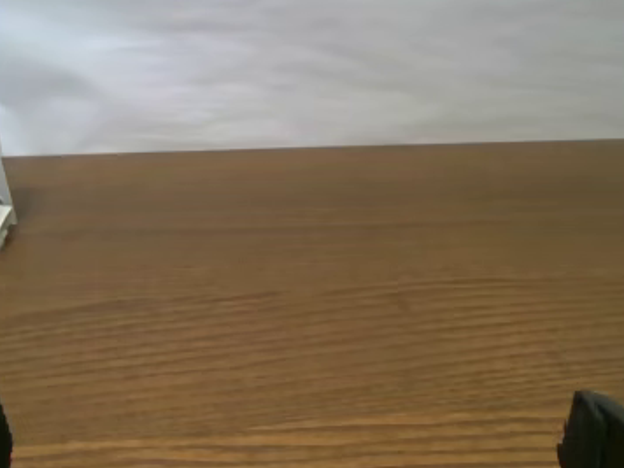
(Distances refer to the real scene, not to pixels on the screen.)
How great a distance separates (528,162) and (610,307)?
0.827ft

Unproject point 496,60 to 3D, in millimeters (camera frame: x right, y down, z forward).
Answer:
(197, -185, 626)

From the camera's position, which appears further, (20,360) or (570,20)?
(570,20)

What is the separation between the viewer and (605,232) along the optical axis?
510 mm

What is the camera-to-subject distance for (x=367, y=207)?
20.91 inches

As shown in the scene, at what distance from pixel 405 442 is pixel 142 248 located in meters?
0.260

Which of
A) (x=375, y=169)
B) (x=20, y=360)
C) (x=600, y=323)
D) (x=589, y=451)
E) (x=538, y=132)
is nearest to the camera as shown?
(x=589, y=451)

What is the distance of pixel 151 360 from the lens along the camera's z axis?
34.8 cm

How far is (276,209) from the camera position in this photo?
520 millimetres

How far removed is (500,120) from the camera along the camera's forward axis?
665 mm

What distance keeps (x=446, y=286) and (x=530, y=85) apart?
330 millimetres

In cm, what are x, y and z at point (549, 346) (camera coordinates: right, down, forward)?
(15.5, 7.4, 37.9)

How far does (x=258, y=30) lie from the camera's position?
57.1 centimetres

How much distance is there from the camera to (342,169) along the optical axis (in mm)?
600

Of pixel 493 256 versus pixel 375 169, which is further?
pixel 375 169

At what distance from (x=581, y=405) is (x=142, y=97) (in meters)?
0.566

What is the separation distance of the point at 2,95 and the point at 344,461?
1.619 feet

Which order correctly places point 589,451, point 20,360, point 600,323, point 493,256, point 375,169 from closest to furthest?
point 589,451, point 20,360, point 600,323, point 493,256, point 375,169

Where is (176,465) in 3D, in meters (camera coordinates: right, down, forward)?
(-0.069, 0.118, 0.285)

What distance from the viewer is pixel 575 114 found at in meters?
0.677

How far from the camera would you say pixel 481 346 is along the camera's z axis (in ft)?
1.233

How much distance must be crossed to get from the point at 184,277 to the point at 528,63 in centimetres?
44.6

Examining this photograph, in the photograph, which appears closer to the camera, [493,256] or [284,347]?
[284,347]
